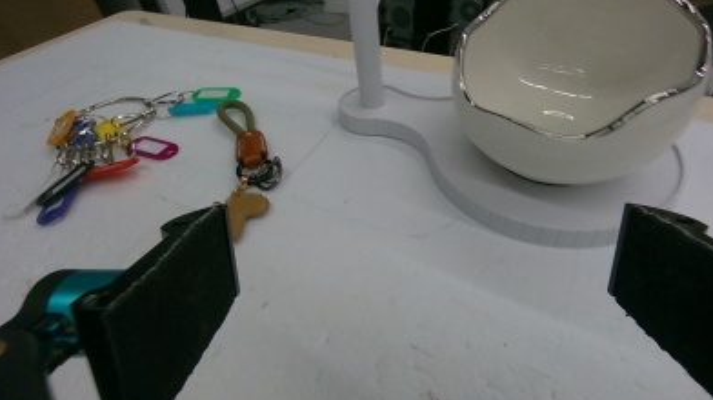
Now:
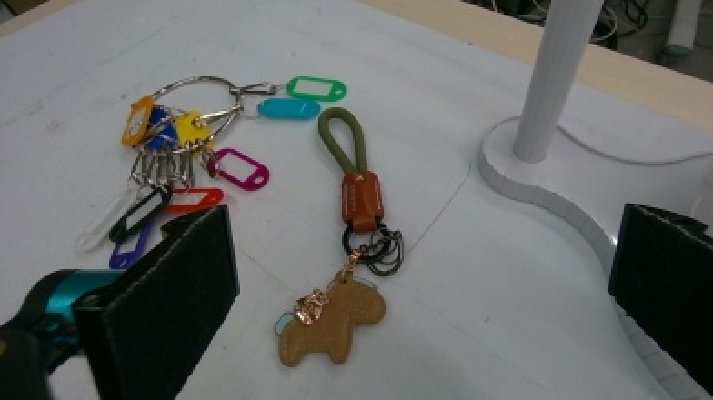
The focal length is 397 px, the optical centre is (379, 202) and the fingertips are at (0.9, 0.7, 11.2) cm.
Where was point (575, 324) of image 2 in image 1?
[407, 193]
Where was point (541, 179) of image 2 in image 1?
[380, 114]
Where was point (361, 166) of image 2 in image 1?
[250, 129]
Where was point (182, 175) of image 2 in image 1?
[103, 154]
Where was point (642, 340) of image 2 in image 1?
[453, 192]
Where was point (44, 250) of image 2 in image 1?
out of view
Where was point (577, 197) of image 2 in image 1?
[404, 121]
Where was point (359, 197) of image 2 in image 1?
[248, 144]
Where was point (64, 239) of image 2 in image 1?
out of view
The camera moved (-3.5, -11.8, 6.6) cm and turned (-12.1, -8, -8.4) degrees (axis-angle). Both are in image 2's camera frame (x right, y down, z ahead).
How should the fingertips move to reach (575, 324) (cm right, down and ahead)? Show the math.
In image 1: (407, 193)
Lens distortion: small
With the camera's turn undone = (407, 193) rotated by (12.1, 8, 8.4) degrees = (473, 115)
Shift in y = 115 − 324 = -209 px
Pixels from centre = 115 − 202 = -87 px
Depth = (focal length × move down − pixels from centre × move ahead) / shift = (397 × (-11.8) − (-87) × 6.6) / (-209) = (-4684.6 − (-574.2)) / (-209) = -4110.4 / (-209) = 19.7 cm
Right of the camera = (x − centre x) × depth / focal length = (575 − 379) × 19.7 / 397 = 9.7 cm
Down from the camera = (y − centre y) × depth / focal length = (324 − 202) × 19.7 / 397 = 6.1 cm
From the fingertips = (right, down, depth) − fingertips = (9.7, 6.1, 19.7) − (0.9, 0.7, 11.2) = (8.8, 5.4, 8.5) cm
Between the fingers? no
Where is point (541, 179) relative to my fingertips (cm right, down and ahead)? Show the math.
In image 1: (380, 114)
Lens distortion: small
With the camera's turn undone = (380, 114) rotated by (12.1, 8, 8.4) degrees = (459, 24)
Shift in y = 24 − 179 = -155 px
Pixels from centre = 24 − 202 = -178 px
Depth = (focal length × move down − pixels from centre × move ahead) / shift = (397 × (-11.8) − (-178) × 6.6) / (-155) = (-4684.6 − (-1174.8)) / (-155) = -3509.8 / (-155) = 22.6 cm
Right of the camera = (x − centre x) × depth / focal length = (541 − 379) × 22.6 / 397 = 9.2 cm
Down from the camera = (y − centre y) × depth / focal length = (179 − 202) × 22.6 / 397 = -1.3 cm
From the fingertips = (right, down, depth) − fingertips = (9.2, -1.3, 22.6) − (0.9, 0.7, 11.2) = (8.3, -2.0, 11.4) cm
Between the fingers? no
